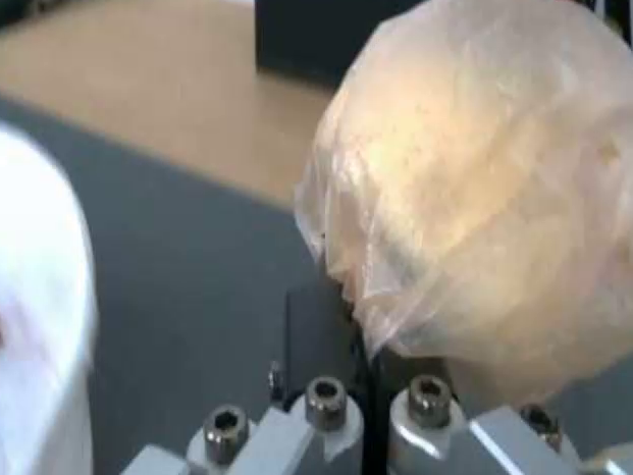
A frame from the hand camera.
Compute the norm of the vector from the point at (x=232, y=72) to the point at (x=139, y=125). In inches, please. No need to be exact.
4in

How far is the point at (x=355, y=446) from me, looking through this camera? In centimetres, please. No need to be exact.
9cm

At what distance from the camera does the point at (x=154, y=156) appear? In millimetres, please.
395mm

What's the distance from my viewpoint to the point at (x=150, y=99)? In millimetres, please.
444mm

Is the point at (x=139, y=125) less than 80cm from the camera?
yes

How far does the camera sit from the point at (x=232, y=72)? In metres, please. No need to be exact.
0.49m

